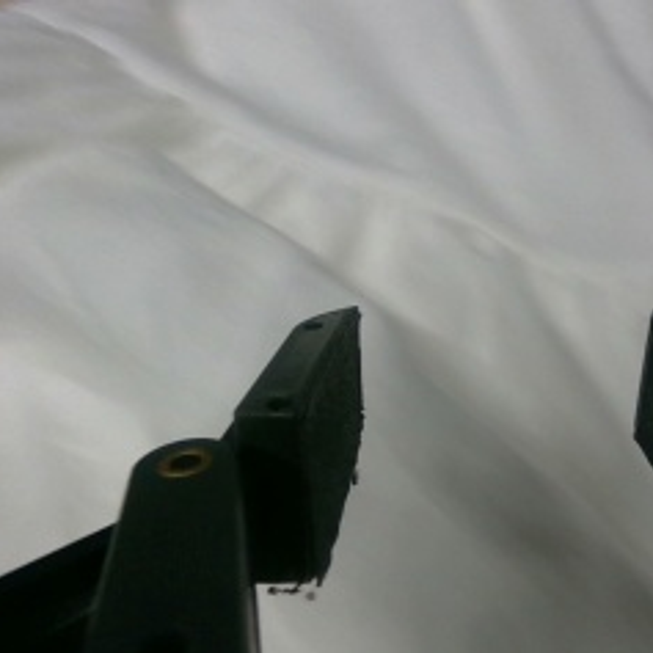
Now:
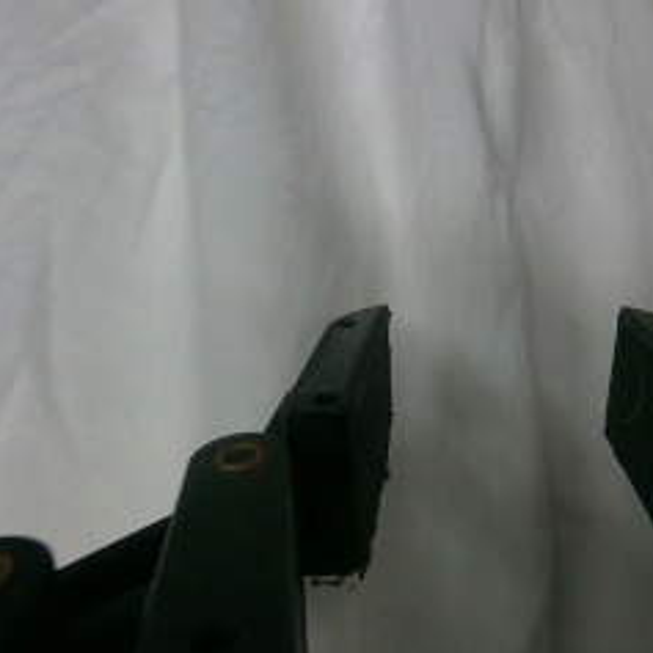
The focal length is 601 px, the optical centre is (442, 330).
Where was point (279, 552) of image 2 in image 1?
on the gripper
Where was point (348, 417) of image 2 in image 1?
on the gripper
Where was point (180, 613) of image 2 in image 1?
on the gripper
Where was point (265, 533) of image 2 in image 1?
on the gripper
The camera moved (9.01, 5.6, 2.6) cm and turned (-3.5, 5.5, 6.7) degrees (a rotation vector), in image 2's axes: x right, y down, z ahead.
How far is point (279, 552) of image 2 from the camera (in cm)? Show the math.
Same point in image 1: it moves with the camera, so can't triangulate
Depth ≈ 5.5 cm
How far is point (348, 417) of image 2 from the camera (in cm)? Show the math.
Same point in image 1: it moves with the camera, so can't triangulate
Depth ≈ 7.2 cm
